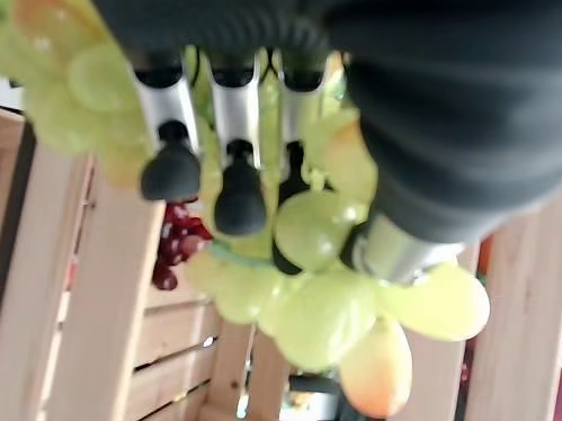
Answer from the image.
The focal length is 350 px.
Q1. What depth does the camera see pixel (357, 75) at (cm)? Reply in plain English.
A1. I'd estimate 6.0 centimetres.

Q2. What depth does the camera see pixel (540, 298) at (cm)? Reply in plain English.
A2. I'd estimate 22.0 centimetres.

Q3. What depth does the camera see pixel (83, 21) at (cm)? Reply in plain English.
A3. I'd estimate 11.0 centimetres.

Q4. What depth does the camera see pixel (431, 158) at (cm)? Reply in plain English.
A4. I'd estimate 5.4 centimetres.

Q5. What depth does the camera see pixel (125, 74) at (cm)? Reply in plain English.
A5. I'd estimate 10.8 centimetres.

